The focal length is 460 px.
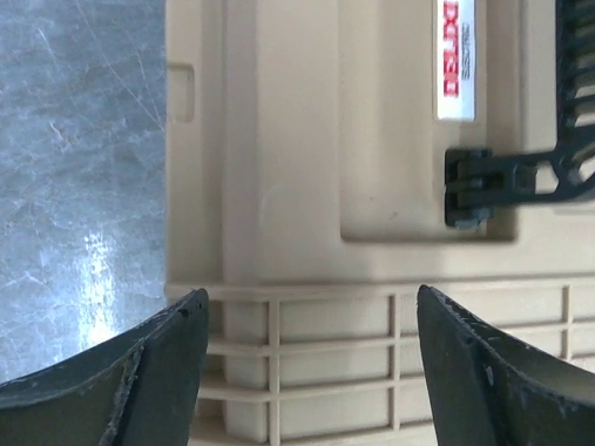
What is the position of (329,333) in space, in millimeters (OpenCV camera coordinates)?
(11, 40, 164)

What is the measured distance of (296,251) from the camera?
6.36 inches

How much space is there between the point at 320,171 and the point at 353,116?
3.6cm

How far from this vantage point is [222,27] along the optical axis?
0.176 metres

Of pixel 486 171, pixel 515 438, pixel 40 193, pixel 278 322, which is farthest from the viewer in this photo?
pixel 40 193

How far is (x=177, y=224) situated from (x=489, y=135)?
0.459 feet

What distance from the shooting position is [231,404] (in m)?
0.161

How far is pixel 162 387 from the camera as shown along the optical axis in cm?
10.4

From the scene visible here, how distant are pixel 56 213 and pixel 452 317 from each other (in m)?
0.314

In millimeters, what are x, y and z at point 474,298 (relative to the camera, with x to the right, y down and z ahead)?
(72, 31, 183)

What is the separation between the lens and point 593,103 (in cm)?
15.3

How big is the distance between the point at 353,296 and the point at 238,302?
42 millimetres

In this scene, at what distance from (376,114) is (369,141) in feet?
0.038

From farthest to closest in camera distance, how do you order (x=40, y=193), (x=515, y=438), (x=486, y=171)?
(x=40, y=193)
(x=486, y=171)
(x=515, y=438)

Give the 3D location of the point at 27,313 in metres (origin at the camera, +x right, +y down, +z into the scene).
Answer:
(-0.193, 0.065, 0.334)

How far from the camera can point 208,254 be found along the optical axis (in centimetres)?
18.2

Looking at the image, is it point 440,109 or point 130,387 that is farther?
point 440,109

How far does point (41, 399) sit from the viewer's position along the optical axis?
0.215ft

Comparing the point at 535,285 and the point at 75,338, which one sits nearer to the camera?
the point at 535,285

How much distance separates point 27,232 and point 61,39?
0.468ft

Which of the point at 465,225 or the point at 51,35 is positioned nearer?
the point at 465,225

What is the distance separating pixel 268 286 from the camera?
157 millimetres

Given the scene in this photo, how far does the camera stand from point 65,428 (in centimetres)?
6.5
